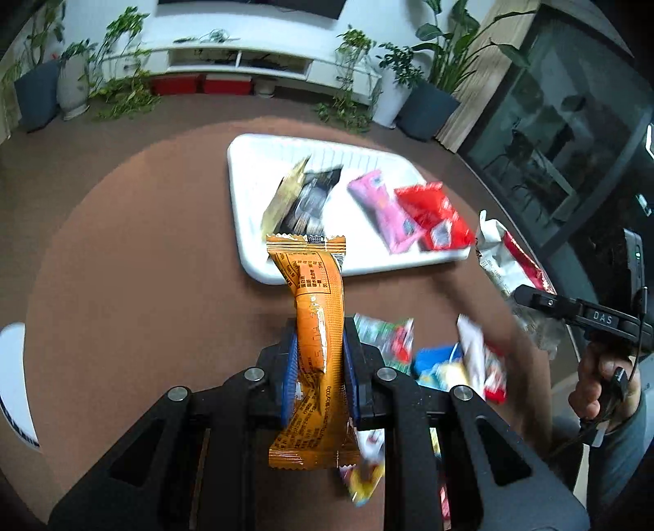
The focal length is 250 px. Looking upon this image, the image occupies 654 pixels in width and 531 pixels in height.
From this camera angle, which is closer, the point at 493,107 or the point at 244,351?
the point at 244,351

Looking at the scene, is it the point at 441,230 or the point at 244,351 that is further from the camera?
the point at 441,230

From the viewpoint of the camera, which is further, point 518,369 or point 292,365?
point 518,369

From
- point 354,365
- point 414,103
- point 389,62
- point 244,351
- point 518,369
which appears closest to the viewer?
point 354,365

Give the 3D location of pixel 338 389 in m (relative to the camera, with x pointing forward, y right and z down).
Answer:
(0.092, 0.008, 0.051)

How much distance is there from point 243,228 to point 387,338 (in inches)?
6.41

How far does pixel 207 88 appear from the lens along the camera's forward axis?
1.408m

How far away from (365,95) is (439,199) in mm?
1857

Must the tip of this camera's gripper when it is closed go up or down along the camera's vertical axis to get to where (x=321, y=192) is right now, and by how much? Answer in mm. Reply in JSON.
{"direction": "up", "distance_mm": 102}

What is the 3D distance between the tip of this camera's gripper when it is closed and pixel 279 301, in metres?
0.109

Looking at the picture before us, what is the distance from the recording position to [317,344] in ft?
0.322

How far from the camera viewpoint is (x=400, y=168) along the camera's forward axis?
39.0cm

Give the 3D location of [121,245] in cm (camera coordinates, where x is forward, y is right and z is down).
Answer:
(20.7, -21.0, -1.9)

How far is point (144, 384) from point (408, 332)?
238 millimetres

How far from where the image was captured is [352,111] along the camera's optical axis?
167.2 cm

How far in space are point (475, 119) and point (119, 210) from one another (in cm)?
286.8

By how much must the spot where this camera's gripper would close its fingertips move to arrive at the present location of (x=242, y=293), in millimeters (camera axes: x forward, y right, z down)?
(95, -71, -6)

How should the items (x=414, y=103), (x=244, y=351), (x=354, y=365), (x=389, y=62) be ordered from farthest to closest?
1. (x=414, y=103)
2. (x=389, y=62)
3. (x=244, y=351)
4. (x=354, y=365)

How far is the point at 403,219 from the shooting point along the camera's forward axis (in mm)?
279

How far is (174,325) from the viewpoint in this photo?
0.613 ft

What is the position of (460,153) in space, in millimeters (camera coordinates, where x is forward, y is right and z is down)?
(2330, 1591, -1230)

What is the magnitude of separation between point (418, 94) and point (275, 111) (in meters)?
1.229

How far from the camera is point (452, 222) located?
0.285m

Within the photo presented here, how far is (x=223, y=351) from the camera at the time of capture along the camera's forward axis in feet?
0.624

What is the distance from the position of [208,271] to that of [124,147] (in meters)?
1.315

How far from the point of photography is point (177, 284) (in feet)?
0.684

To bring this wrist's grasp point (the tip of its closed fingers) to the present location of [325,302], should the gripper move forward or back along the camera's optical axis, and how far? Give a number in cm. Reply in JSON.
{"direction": "back", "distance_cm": 2.1}
